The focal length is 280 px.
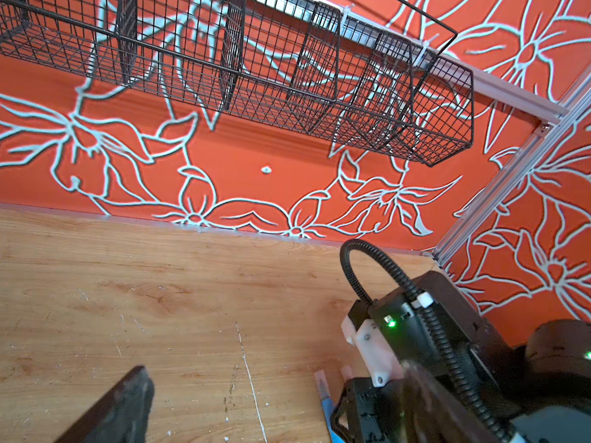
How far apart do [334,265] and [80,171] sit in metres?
0.51

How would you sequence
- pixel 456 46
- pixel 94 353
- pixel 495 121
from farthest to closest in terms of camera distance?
pixel 495 121
pixel 456 46
pixel 94 353

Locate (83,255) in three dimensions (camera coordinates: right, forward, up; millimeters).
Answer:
(-333, 416, -50)

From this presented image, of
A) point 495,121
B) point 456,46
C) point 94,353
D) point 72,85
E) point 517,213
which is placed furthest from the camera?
point 517,213

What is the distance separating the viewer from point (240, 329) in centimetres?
43.2

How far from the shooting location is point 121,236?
1.540ft

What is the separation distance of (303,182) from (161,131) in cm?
28.7

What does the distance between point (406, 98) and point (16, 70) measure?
0.60 meters

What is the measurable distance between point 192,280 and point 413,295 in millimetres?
355

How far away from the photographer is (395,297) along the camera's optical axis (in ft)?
0.78

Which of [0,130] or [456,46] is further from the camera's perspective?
[456,46]

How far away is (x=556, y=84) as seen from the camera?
61.0cm

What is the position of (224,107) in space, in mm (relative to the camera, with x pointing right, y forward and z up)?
(-87, 336, 129)

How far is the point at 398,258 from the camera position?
748 mm

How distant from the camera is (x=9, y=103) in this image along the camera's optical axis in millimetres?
371

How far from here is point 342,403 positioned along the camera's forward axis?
331mm

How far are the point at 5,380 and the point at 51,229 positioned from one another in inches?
8.84

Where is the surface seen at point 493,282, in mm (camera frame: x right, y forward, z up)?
(486, 750, -142)

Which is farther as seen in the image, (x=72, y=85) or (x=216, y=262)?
(x=216, y=262)

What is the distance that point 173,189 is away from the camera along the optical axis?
0.52 m

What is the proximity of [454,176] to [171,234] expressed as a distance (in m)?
0.65

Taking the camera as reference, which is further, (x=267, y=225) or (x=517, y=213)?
(x=517, y=213)

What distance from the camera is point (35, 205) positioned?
459 millimetres
